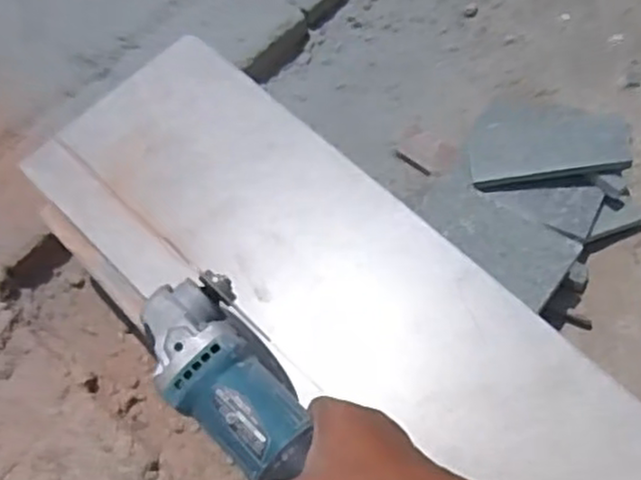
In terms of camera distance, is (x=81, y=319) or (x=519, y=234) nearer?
(x=519, y=234)

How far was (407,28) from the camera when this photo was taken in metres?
0.86

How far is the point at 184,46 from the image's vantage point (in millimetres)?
736

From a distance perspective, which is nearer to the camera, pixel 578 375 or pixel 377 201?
pixel 578 375

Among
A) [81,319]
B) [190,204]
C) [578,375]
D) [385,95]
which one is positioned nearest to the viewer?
[578,375]

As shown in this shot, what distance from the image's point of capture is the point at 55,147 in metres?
0.70

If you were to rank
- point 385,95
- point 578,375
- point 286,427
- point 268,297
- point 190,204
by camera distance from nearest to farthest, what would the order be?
1. point 286,427
2. point 578,375
3. point 268,297
4. point 190,204
5. point 385,95

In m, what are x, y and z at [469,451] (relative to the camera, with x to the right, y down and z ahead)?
(0.113, 0.161, 0.531)

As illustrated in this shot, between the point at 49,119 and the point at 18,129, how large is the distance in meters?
0.03

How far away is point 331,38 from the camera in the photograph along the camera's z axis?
0.87 meters

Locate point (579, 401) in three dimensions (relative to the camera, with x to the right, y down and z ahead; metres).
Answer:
(0.198, 0.124, 0.531)

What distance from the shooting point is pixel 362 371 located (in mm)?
572

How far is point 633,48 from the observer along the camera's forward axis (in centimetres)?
81.4

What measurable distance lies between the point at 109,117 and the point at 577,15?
0.54 meters

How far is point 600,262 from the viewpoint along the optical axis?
0.70 m

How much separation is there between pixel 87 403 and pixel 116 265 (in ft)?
0.46

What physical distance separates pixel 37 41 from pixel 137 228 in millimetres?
331

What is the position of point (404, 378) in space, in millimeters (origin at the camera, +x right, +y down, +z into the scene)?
(67, 110, 565)

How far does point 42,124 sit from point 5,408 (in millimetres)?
302

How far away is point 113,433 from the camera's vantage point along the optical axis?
0.66 metres

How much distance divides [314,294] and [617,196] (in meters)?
0.33

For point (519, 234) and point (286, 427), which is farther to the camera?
point (519, 234)

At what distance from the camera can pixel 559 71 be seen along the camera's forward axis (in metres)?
0.81
